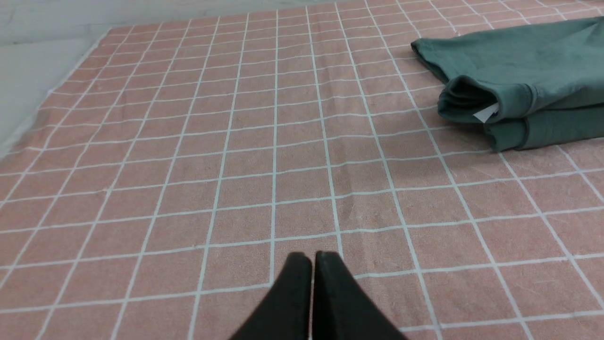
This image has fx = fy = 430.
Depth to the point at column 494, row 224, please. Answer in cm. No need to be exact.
30 cm

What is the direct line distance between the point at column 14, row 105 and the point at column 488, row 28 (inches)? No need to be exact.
25 in

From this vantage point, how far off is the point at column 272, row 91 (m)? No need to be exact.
0.51 m

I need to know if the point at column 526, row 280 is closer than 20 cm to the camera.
no

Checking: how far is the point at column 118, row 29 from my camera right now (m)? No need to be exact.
0.75 m

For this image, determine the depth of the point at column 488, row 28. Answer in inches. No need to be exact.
24 in

